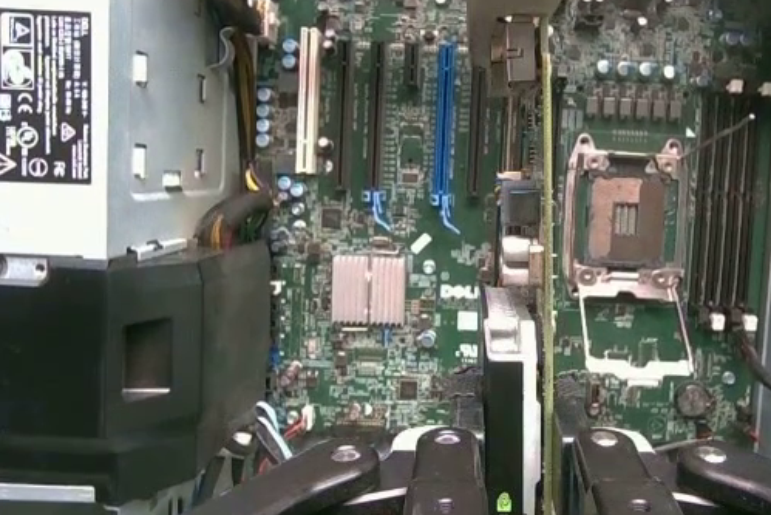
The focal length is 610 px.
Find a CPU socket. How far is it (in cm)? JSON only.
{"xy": [624, 195], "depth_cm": 38.0}
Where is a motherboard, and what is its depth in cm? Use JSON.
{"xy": [405, 172], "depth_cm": 37.7}
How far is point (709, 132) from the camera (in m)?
0.380
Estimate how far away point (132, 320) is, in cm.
23.8
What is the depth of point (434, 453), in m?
0.102
